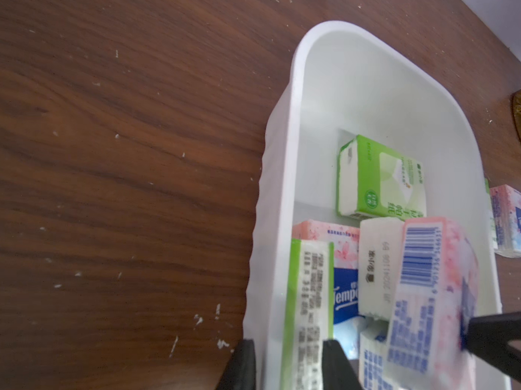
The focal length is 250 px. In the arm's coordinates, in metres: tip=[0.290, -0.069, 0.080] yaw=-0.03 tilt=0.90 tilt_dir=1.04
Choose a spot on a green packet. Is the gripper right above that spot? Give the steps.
Green packet: at (379, 178)
Spot straight below the gripper: (289, 342)
Error right in the image ≈ 0.086 m
Error up in the image ≈ 0.088 m
Image right, in the arm's axes = (cos(yaw), sin(yaw)) = (cos(-0.03), sin(-0.03)) = (1.000, -0.030)
Image up, in the arm's axes = (-sin(yaw), cos(yaw)) = (0.030, 1.000)
Move = error right * image right + error up * image up = 0.086 * (1.000, -0.030) + 0.088 * (0.030, 1.000) = (0.089, 0.085) m
New position = tip + move = (0.290, -0.069) + (0.089, 0.085) = (0.379, 0.016) m
Distance to move = sqrt(0.089^2 + 0.085^2) = 0.123 m
Lined up (within 0.02 m)? 0.123 >= 0.02, so no
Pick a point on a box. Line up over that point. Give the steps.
Box: at (364, 85)
Spot straight below the gripper: (289, 342)
Error right in the image ≈ 0.064 m
Error up in the image ≈ 0.144 m
Image right, in the arm's axes = (cos(yaw), sin(yaw)) = (cos(-0.03), sin(-0.03)) = (1.000, -0.030)
Image up, in the arm's axes = (-sin(yaw), cos(yaw)) = (0.030, 1.000)
Move = error right * image right + error up * image up = 0.064 * (1.000, -0.030) + 0.144 * (0.030, 1.000) = (0.068, 0.142) m
New position = tip + move = (0.290, -0.069) + (0.068, 0.142) = (0.358, 0.073) m
Distance to move = sqrt(0.068^2 + 0.142^2) = 0.157 m
Lined up to begin with (within 0.02 m)? 0.157 >= 0.02, so no
